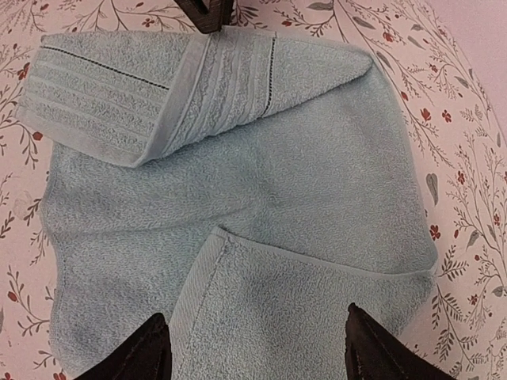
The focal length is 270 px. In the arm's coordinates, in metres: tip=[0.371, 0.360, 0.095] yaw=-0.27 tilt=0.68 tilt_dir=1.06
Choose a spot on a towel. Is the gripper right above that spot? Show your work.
Towel: pixel (266, 136)
Where the gripper would land: (234, 293)
Error right in the image ~ 0.026 m
Error up in the image ~ 0.113 m
Image right, in the arm's axes = (cos(yaw), sin(yaw)) = (cos(-0.27), sin(-0.27)) = (0.964, -0.267)
Image up, in the arm's axes = (-sin(yaw), cos(yaw)) = (0.267, 0.964)
Move = error right * image right + error up * image up = 0.026 * (0.964, -0.267) + 0.113 * (0.267, 0.964) = (0.055, 0.102) m
New position = tip + move = (0.371, 0.360) + (0.055, 0.102) = (0.426, 0.462) m
Distance to move = sqrt(0.055**2 + 0.102**2) = 0.116 m
Lined up (within 0.02 m)? 0.116 >= 0.02, so no
